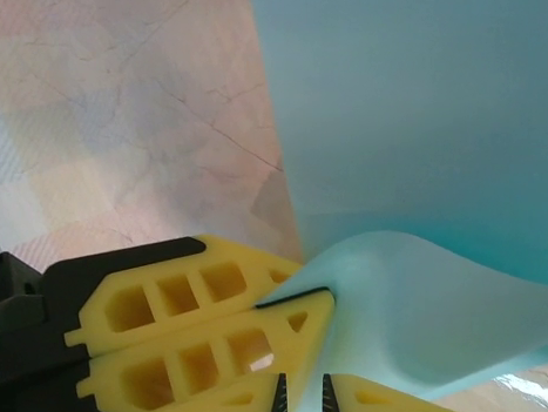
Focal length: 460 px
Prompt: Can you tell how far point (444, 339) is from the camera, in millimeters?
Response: about 103mm

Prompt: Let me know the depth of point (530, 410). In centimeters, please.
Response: about 9.8cm

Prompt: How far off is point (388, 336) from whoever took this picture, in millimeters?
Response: about 115mm

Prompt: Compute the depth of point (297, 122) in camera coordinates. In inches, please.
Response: about 4.6in

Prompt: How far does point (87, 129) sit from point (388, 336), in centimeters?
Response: about 17.2cm

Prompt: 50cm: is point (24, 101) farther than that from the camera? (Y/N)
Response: N

